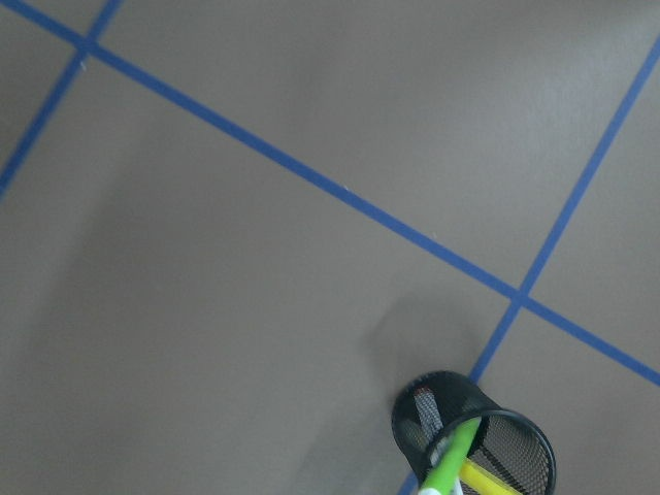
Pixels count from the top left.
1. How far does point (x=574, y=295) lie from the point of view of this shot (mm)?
420
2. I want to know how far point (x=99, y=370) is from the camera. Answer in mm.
387
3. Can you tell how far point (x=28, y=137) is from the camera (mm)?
371
